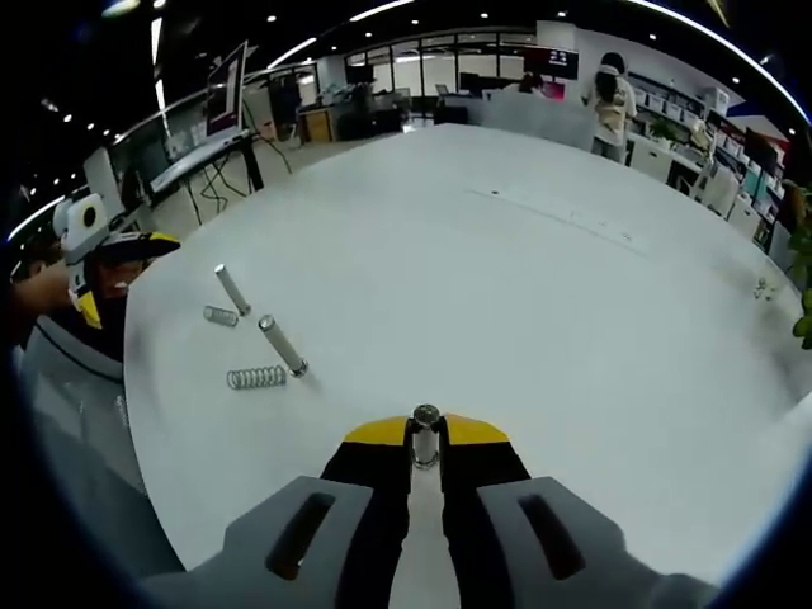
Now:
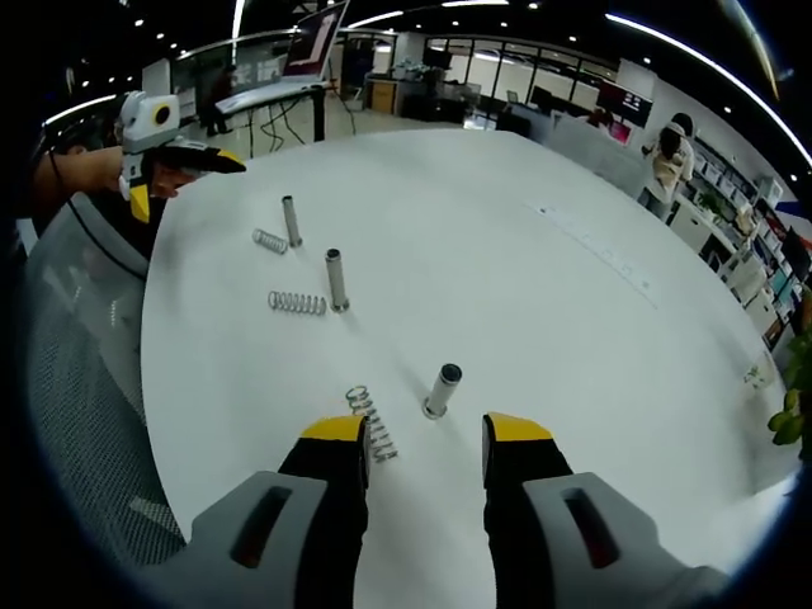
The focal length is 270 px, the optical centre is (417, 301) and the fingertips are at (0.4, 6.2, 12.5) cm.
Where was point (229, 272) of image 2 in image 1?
[191, 358]
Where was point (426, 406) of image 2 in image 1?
[416, 459]
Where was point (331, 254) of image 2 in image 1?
[265, 324]
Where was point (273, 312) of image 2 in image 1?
[237, 393]
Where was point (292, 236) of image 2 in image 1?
[239, 305]
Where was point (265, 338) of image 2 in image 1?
[236, 421]
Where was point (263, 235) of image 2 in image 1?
[214, 311]
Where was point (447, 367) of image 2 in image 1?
[420, 410]
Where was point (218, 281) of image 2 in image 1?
[184, 370]
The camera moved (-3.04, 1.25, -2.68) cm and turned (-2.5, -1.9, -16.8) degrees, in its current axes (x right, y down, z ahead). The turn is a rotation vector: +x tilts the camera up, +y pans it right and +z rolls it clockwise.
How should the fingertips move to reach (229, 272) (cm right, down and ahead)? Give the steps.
Match in image 1: (191, 358)
Lens distortion: too large to triangulate
Depth by eye ~ 23.6 cm
Right of the camera ~ -20.2 cm
Down from the camera ~ -3.1 cm
From the fingertips = (right, down, depth) - fingertips = (-20.2, -3.1, 23.6) - (0.4, 6.2, 12.5) = (-20.6, -9.3, 11.1) cm
Would closing now pinch that exact spot? no
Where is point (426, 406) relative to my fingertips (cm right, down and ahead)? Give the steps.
Match in image 1: (416, 459)
Lens distortion: too large to triangulate
Depth by eye ~ 17.2 cm
Right of the camera ~ 0.6 cm
Down from the camera ~ 7.1 cm
From the fingertips = (right, down, depth) - fingertips = (0.6, 7.1, 17.2) - (0.4, 6.2, 12.5) = (0.2, 0.9, 4.7) cm
Would closing now pinch that exact spot? no
